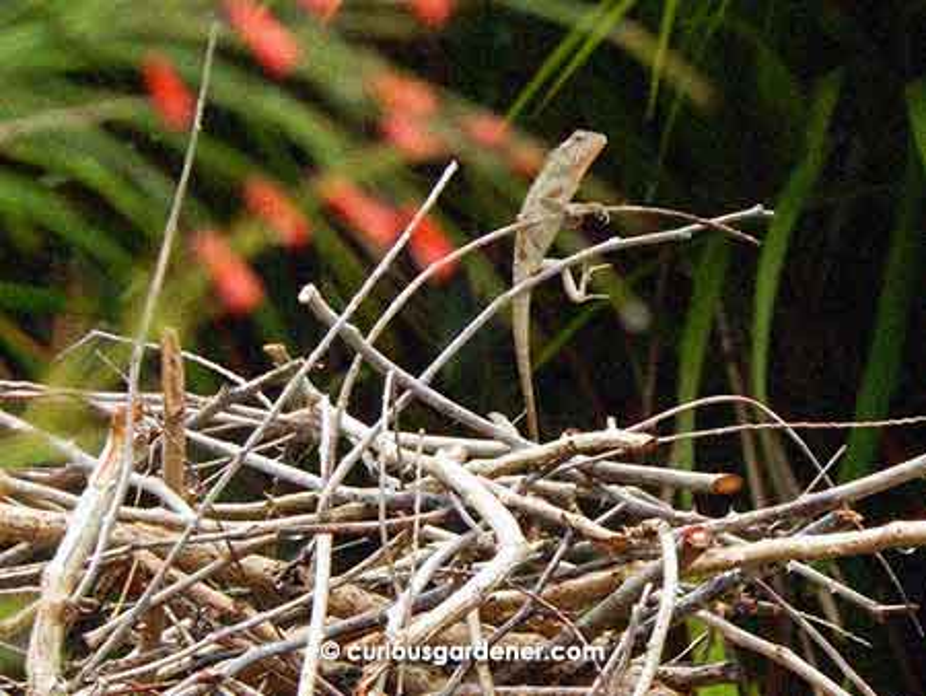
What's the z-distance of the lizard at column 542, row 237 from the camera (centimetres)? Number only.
111
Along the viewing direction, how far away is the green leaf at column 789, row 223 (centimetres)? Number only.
153
